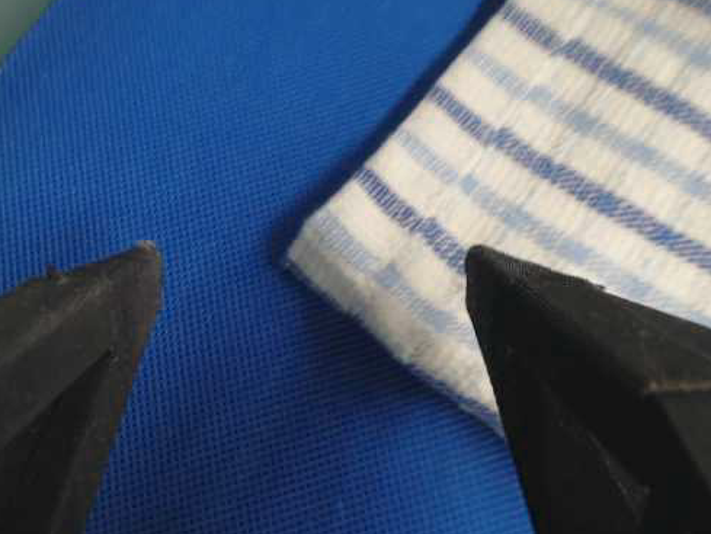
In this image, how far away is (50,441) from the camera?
0.13 m

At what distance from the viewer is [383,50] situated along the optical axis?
200mm

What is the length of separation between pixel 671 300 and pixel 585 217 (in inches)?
0.89

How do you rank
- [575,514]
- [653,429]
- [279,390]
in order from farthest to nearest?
[279,390] → [575,514] → [653,429]

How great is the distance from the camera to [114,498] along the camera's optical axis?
0.555 ft

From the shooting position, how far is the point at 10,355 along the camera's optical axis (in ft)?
0.34

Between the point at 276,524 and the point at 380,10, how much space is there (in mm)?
111

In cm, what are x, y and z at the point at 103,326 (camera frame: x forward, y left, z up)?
(13.5, 3.7, -0.9)

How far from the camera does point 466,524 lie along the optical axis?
0.537 ft

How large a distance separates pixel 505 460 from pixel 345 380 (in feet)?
0.11

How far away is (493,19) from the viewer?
8.01 inches

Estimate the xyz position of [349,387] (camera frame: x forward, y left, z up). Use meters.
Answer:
(0.176, 0.001, -0.023)

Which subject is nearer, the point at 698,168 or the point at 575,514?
the point at 575,514

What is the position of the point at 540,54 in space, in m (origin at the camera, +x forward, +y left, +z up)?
(0.202, -0.040, 0.046)

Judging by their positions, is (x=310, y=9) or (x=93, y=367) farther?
(x=310, y=9)

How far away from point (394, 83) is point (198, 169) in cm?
4.6

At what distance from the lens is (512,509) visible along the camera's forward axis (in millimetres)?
168

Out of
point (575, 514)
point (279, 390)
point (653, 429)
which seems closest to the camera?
point (653, 429)

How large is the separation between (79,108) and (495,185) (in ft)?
0.29

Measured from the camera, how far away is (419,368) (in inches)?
6.84

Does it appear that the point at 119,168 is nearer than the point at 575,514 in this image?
No

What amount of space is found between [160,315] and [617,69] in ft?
0.36

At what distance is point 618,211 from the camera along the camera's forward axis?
188 mm
